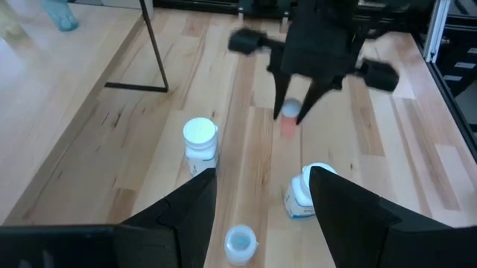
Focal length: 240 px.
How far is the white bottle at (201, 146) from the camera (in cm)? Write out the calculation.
Actual span ≈ 3.7 cm
Opposite edges: (186, 147), (217, 145)
Apparent span = sqrt((217 - 186)^2 + (147 - 145)^2) = 31 px
Depth = focal length * actual span / apparent span = 240 * 3.7 / 31 = 28.6 cm
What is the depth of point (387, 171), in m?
0.359
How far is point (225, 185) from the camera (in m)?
0.336
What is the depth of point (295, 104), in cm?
32.4
